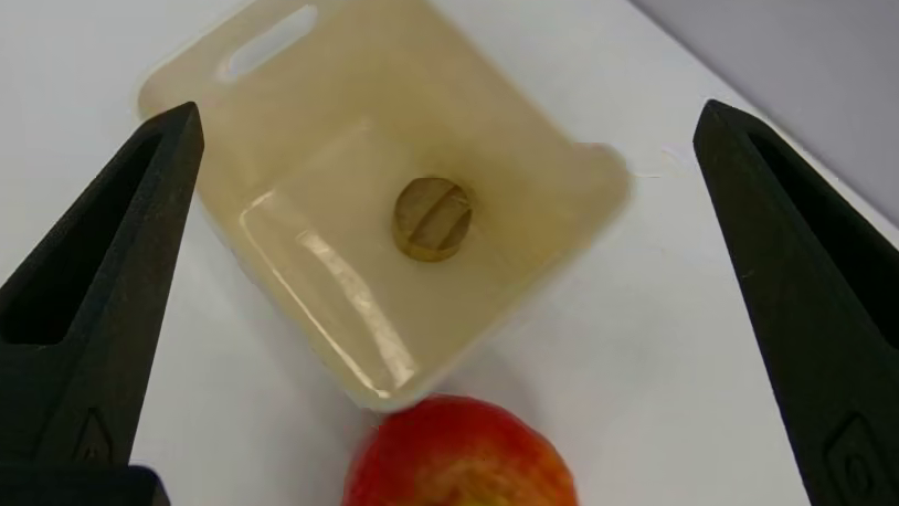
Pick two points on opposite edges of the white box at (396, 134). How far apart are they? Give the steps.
Actual size ≈ 15.0 cm
Endpoints: (249, 270), (483, 56)
Size in the image = √((483 - 249)² + (270 - 56)²) = 317 px
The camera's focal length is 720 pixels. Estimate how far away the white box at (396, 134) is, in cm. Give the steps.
Distance from the camera = focal length · actual size / size in the image = 720 · 15.0 / 317 = 34.1 cm
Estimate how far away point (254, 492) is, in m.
0.278
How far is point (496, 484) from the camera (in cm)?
21.9
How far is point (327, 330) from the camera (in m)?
0.302
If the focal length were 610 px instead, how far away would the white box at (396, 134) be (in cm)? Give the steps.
Distance from the camera = focal length · actual size / size in the image = 610 · 15.0 / 317 = 28.9 cm
